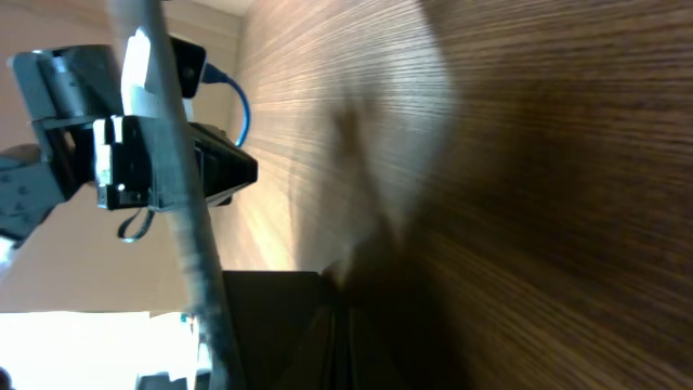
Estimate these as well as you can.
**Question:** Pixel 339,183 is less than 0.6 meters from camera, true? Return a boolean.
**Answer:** True

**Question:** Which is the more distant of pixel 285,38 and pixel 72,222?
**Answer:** pixel 72,222

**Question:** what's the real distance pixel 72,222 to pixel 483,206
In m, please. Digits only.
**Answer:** 0.915

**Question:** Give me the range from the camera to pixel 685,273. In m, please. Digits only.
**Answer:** 0.091

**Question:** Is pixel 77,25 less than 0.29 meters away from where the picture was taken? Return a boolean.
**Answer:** False

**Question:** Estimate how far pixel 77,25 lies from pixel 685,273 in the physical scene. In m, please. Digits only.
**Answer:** 0.973

